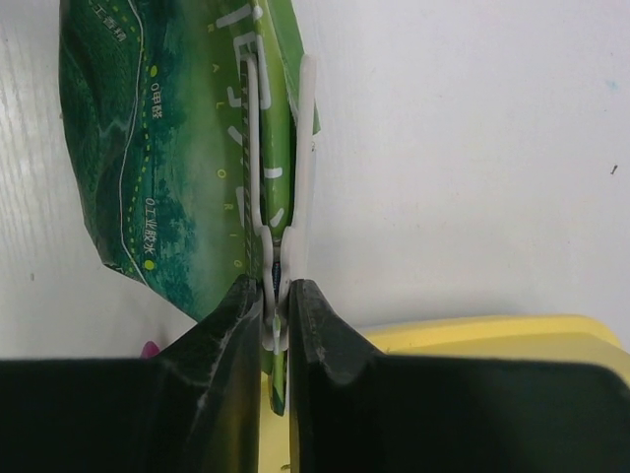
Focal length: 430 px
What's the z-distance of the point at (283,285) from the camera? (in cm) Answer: 14.7 centimeters
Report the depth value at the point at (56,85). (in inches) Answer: 10.2 inches
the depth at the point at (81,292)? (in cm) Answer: 28.0 centimeters
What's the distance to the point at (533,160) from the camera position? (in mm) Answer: 418 millimeters
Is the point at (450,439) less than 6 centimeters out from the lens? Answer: yes
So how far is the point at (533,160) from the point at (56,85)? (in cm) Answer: 40.6 centimeters
